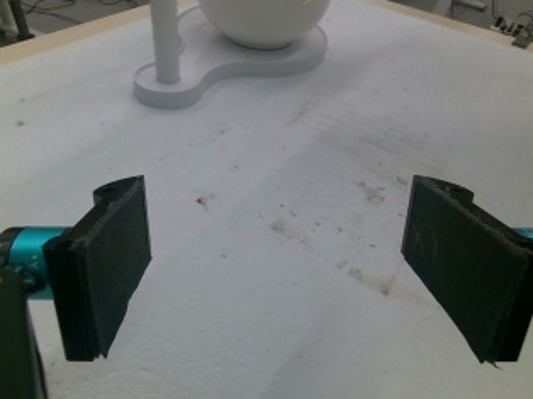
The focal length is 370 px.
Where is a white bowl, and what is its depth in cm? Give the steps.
Location: (263, 19)
Edges: (209, 20), (319, 20)
Apparent size = 319 - 209 = 110 px
Physical size ≈ 10.6 cm
Depth = focal length · physical size / apparent size = 370 · 10.6 / 110 = 35.7 cm
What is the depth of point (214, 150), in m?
0.273
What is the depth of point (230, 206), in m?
0.235
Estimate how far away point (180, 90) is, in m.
0.304
